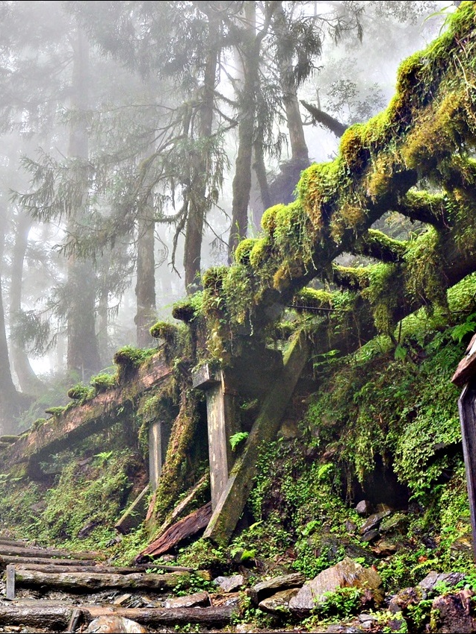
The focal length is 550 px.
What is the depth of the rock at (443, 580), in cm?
375.6
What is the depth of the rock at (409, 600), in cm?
376.8
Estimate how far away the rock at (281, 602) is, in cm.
424.2
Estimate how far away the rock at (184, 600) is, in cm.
463.3
